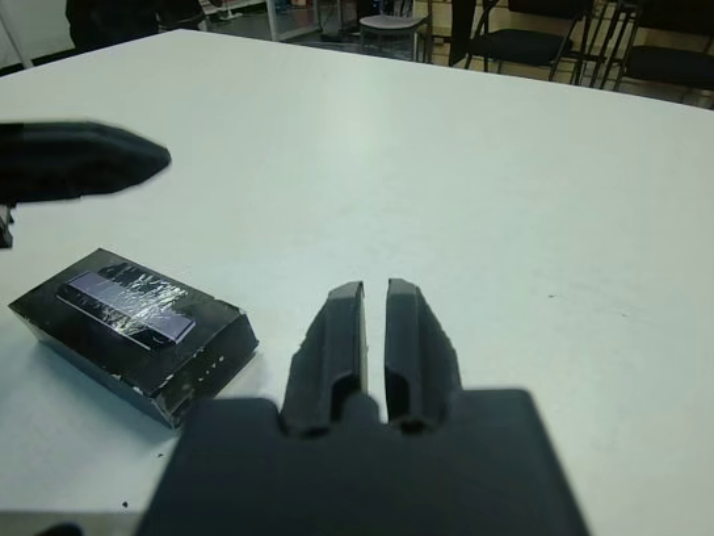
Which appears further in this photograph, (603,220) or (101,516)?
(603,220)

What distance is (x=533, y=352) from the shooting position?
0.636 feet

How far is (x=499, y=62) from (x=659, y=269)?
2418 millimetres

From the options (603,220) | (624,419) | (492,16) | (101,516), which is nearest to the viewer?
(101,516)

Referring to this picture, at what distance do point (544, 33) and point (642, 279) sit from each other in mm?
2367

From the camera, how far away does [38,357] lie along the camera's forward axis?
0.666ft

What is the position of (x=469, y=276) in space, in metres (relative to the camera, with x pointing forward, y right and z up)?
(0.241, 0.070, -0.005)

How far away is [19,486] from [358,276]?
0.186m

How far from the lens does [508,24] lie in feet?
7.364

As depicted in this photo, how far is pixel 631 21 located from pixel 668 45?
255 millimetres

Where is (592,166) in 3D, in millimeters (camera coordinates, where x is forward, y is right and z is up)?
(344, 207, 89)

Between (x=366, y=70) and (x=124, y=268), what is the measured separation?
0.470 metres

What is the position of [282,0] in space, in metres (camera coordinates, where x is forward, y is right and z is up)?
(3.953, -0.695, 2.512)

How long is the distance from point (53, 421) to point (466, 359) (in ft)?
0.640

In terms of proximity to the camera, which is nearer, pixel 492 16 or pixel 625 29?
pixel 625 29

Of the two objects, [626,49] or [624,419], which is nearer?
[624,419]

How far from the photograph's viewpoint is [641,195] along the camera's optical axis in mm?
305

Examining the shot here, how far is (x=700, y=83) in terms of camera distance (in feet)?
5.668

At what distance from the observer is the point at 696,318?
0.207 m

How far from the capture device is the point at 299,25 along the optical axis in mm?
3749

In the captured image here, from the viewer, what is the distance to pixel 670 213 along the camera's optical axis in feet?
0.932

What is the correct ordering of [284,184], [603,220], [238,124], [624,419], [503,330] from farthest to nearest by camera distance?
[238,124] > [284,184] > [603,220] > [503,330] > [624,419]

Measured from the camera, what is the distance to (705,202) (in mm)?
293
